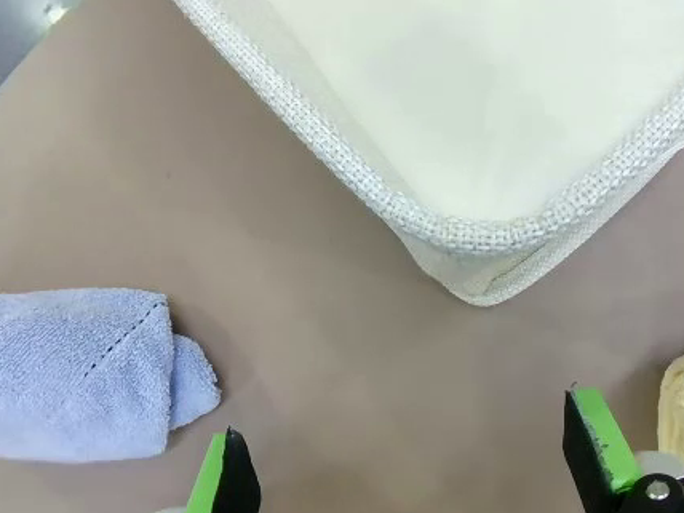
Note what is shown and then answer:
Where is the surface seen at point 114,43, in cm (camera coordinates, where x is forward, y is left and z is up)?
(29.9, 13.0, 12.1)

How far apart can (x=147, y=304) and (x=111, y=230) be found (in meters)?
0.06

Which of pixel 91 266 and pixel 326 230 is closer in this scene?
pixel 326 230

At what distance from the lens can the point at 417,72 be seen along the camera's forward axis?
0.827ft

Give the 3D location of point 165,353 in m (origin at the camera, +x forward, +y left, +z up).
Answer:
(0.238, 0.075, -0.042)

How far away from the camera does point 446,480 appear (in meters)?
0.24

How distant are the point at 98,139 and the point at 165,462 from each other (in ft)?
0.57

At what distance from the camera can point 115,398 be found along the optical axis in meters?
0.22

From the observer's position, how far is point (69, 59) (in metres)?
0.31

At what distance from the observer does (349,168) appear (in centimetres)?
11.3

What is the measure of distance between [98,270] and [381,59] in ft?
0.58

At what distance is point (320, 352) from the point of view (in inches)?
10.01

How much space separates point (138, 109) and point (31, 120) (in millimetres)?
81

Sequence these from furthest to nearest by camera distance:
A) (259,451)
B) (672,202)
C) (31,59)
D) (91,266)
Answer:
(31,59) > (91,266) > (259,451) > (672,202)

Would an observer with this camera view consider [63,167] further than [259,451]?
Yes

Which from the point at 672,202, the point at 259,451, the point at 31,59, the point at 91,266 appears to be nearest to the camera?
the point at 672,202

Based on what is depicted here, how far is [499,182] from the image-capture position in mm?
239

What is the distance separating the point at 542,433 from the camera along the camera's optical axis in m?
0.23

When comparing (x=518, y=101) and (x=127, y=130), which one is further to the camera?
(x=127, y=130)

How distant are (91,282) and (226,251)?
0.262 ft

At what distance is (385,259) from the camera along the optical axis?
25.2 centimetres

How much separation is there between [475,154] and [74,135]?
0.712 ft

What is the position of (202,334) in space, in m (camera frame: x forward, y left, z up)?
(0.268, 0.066, -0.037)
